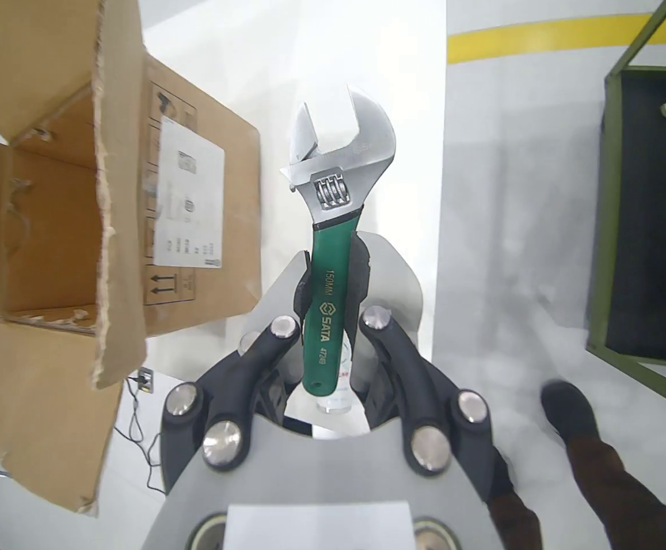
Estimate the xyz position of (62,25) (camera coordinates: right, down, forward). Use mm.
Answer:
(-228, -208, 195)

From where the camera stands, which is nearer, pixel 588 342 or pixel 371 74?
pixel 371 74

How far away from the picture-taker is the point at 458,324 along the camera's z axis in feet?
2.650

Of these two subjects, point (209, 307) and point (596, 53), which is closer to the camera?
point (209, 307)

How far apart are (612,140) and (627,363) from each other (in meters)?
0.487

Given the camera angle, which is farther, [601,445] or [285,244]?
[601,445]

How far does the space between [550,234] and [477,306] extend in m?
0.274

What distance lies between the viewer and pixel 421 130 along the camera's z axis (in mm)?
275

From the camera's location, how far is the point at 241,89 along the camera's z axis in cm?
36.6

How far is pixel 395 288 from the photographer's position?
0.321 ft

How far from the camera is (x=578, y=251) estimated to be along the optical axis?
0.690 meters

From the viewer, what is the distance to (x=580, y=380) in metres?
0.698

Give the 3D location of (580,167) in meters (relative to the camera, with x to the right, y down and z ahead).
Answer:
(0.659, -0.282, 0.681)

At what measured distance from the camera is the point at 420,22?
0.889 ft

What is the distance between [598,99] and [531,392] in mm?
818

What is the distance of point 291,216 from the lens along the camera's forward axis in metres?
0.340

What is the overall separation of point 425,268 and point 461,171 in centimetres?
66.2

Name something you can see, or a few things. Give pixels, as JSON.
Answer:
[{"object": "wrench", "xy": [338, 153]}]
